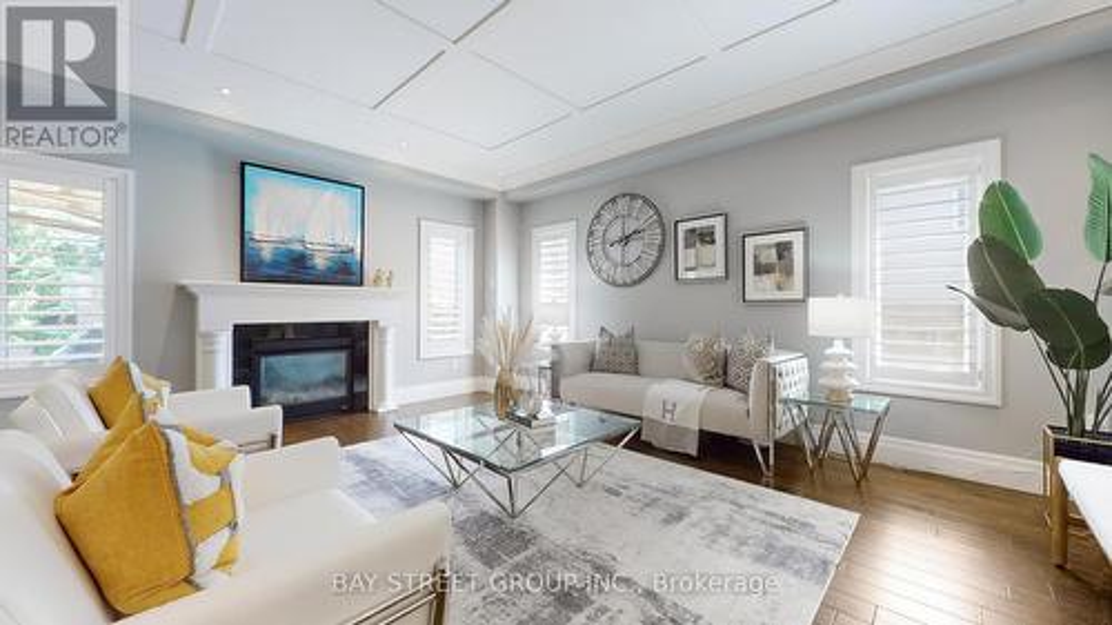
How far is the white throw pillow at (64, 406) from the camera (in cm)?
157.9
